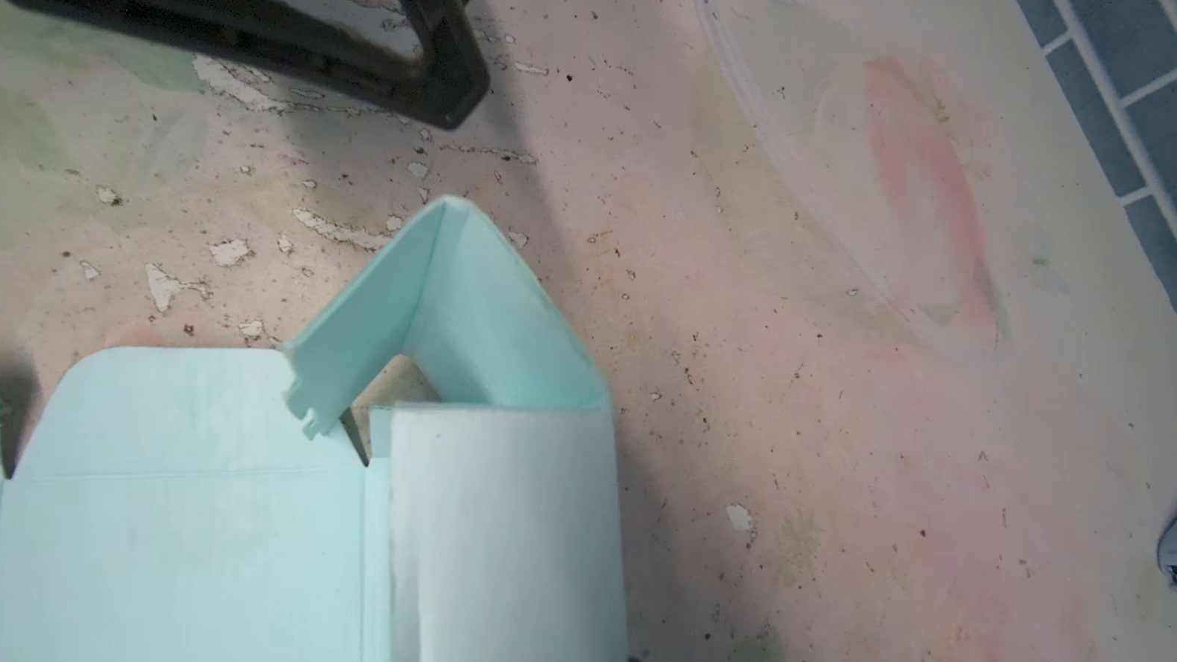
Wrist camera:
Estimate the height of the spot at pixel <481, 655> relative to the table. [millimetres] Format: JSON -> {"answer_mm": 107}
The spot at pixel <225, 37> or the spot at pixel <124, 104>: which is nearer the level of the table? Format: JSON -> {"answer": "spot at pixel <124, 104>"}
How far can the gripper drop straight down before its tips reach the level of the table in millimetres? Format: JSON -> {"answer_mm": 87}
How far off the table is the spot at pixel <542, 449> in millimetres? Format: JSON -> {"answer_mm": 108}
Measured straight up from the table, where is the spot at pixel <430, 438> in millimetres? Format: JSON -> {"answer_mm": 107}
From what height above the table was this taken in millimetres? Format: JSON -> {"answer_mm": 186}
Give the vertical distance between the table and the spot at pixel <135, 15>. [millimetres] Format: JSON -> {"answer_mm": 101}
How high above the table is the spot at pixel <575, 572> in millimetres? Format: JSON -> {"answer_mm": 108}
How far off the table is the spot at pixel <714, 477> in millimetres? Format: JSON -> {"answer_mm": 0}
